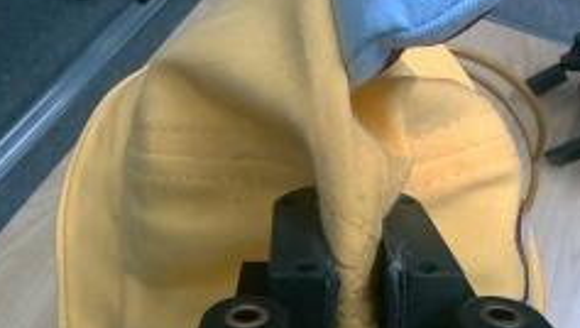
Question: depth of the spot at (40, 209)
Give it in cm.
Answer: Close to 50 cm.

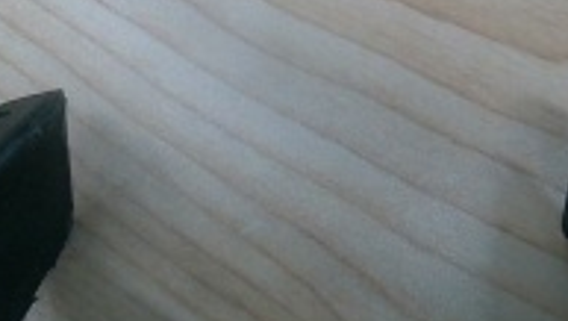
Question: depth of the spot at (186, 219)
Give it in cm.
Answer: Close to 10 cm.

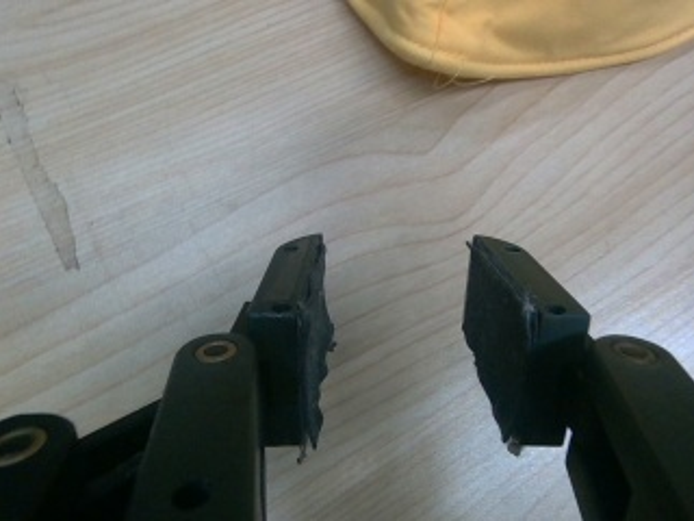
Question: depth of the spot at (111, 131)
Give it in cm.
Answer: Close to 16 cm.

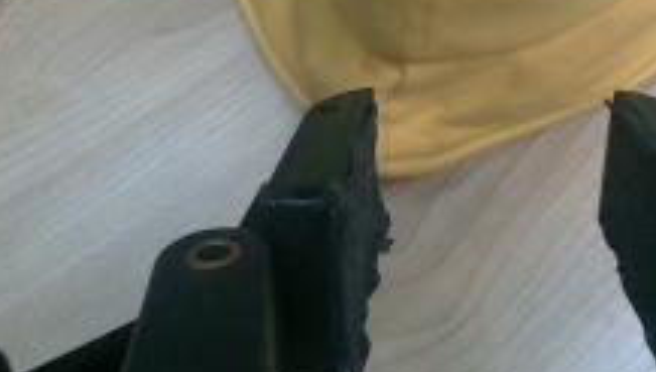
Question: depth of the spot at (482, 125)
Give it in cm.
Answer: Close to 20 cm.

